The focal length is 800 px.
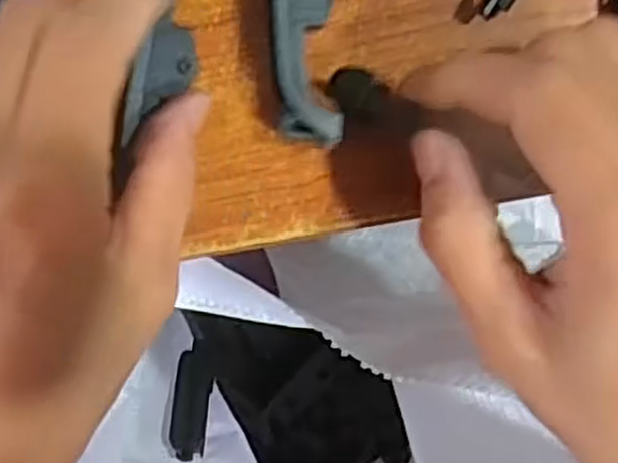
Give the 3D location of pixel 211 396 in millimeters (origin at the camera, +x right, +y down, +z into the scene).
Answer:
(-54, 89, 430)

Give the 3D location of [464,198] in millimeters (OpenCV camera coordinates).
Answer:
(35, -8, 188)

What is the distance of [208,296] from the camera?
31.2 cm

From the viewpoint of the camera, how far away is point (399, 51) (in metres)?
0.226

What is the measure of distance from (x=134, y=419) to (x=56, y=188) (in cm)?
24.9

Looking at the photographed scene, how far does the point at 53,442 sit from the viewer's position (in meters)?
0.168

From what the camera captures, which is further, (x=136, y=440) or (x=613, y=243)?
(x=136, y=440)

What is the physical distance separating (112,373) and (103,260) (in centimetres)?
3.1

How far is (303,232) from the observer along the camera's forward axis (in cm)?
22.8

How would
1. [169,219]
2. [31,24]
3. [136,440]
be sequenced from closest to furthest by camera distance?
[31,24] → [169,219] → [136,440]

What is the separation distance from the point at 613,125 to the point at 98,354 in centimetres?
11.8

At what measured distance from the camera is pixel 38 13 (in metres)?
0.165

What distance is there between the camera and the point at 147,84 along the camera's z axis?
0.210 m

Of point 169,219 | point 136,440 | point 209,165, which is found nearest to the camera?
point 169,219

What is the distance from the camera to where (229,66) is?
224 mm

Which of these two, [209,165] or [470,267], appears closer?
[470,267]

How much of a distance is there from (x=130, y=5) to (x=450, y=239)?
9.0 centimetres

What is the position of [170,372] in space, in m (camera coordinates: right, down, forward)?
(-0.073, 0.073, 0.412)

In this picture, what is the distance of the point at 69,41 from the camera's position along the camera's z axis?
6.34 inches

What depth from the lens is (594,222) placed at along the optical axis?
0.167m

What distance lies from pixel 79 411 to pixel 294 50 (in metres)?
0.106

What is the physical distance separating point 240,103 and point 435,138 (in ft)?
0.195
